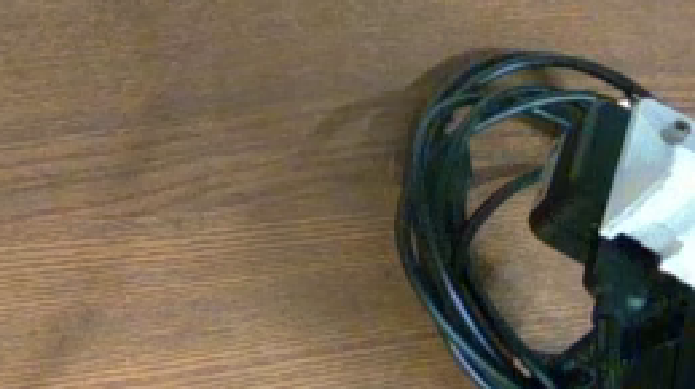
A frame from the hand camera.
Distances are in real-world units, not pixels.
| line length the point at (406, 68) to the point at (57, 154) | 15.8 cm |
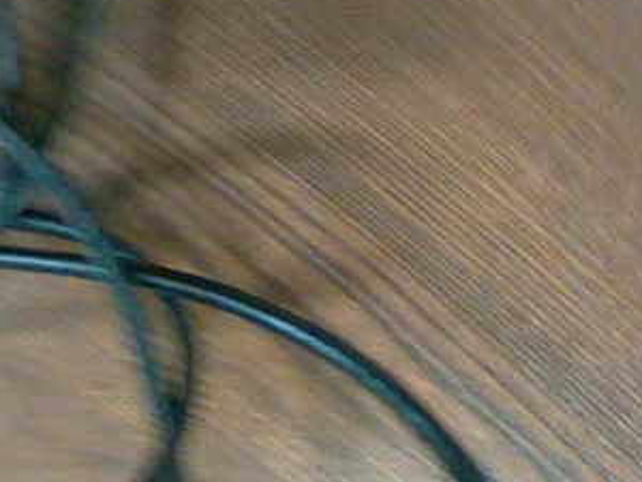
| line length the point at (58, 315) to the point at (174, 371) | 3.4 cm |
